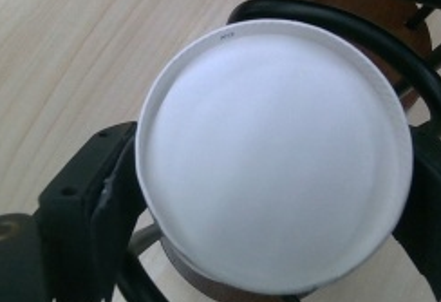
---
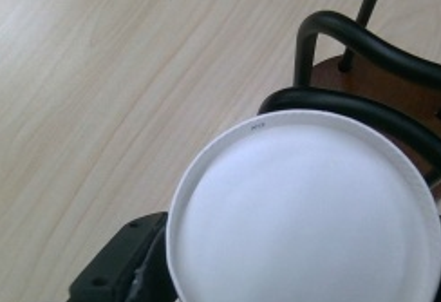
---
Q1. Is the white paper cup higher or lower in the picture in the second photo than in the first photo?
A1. Lower.

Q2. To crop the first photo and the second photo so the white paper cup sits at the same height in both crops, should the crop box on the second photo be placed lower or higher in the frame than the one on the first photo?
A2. Lower.

